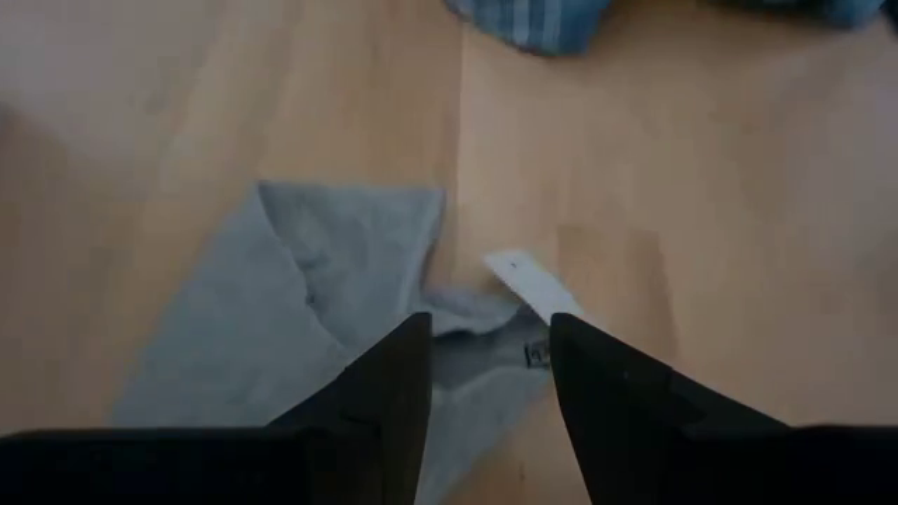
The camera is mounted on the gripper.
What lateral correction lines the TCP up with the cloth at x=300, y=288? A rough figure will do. Left 7 cm
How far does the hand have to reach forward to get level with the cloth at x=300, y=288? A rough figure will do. 7 cm
